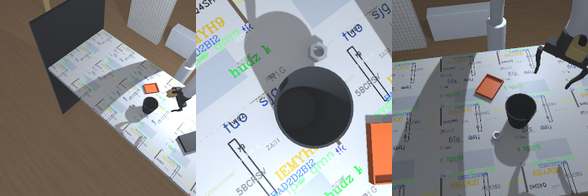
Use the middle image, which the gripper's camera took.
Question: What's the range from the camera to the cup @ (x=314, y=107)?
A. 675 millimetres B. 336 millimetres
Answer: B.

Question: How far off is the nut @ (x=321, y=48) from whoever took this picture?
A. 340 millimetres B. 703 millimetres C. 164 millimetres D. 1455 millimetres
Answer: A.

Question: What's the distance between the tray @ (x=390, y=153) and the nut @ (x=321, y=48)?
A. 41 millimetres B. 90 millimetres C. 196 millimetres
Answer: C.

